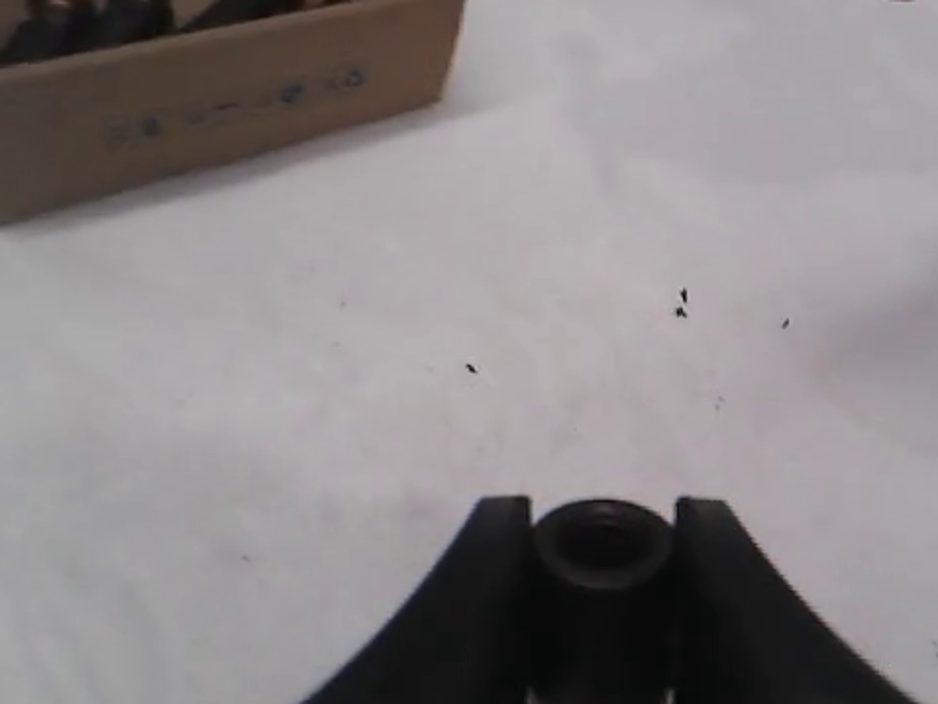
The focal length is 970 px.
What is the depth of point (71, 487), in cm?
24.3
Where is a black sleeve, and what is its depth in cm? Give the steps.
Pixel: (601, 636)
Opposite edges: (534, 652), (672, 657)
Span in pixels = √((672 - 534)² + (657 - 652)²) = 138 px
Actual span ≈ 1.5 cm
Depth = focal length · actual span / span in pixels = 970 · 1.5 / 138 = 10.5 cm
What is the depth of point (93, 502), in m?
0.242
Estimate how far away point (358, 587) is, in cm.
24.8
